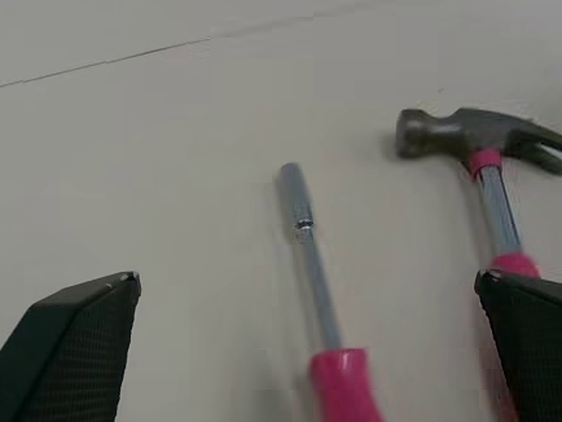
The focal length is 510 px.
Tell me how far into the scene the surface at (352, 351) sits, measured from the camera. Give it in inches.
The camera is separated from the surface at (352, 351) by 6.4 in.
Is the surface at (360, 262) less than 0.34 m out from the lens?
yes
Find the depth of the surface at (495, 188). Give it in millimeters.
In camera coordinates, the surface at (495, 188) has a depth of 209 mm.
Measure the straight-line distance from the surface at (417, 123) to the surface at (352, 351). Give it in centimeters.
The estimated distance from the surface at (352, 351) to the surface at (417, 123) is 10.9 cm.
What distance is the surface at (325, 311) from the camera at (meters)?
The surface at (325, 311) appears at a camera distance of 0.180 m.
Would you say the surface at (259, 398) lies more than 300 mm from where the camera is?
no
